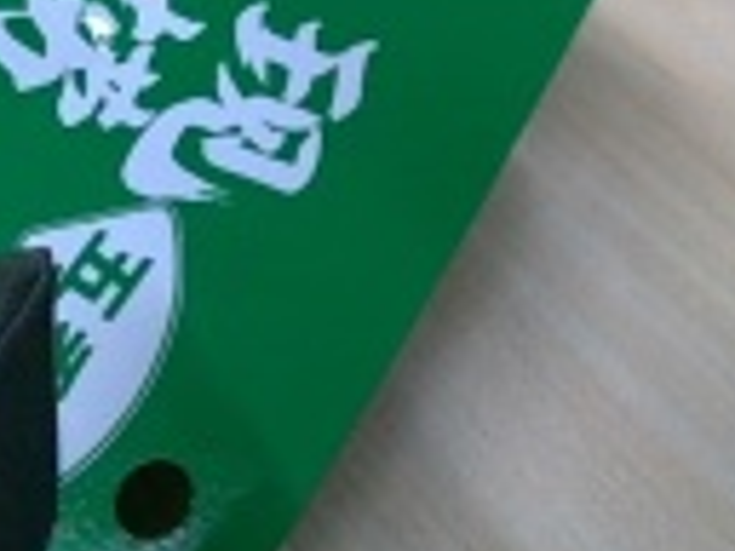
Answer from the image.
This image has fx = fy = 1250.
Relative to the camera, the spot at x=536, y=513 sits at a depth of 13.7 centimeters.
The distance between the lens and the spot at x=554, y=450 is 14.0 centimeters.
The spot at x=709, y=186 is at a depth of 15.7 centimeters.
The spot at x=623, y=462 lies at a distance from the spot at x=117, y=175 of about 6.5 centimeters.
In camera coordinates, the spot at x=496, y=450 has a depth of 14.0 centimeters.
In camera coordinates, the spot at x=726, y=289 has a depth of 15.1 centimeters.
